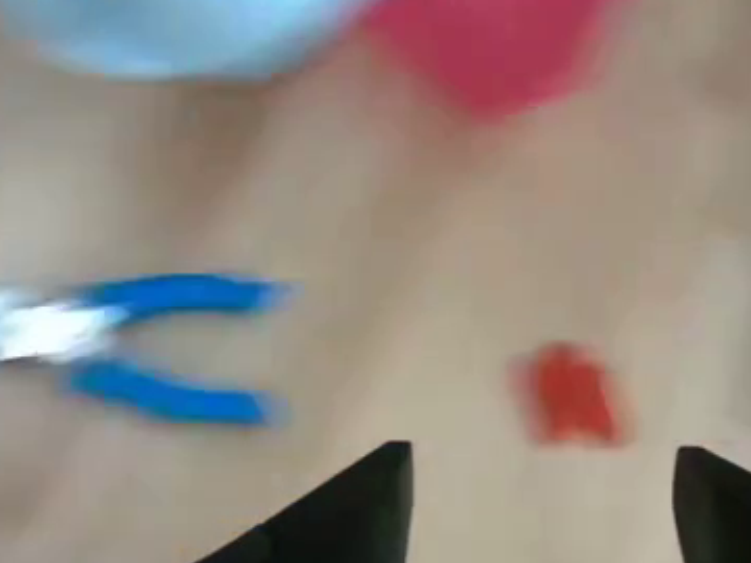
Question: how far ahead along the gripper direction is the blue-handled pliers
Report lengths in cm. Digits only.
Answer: 13.7

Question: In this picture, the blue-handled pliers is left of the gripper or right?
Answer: left

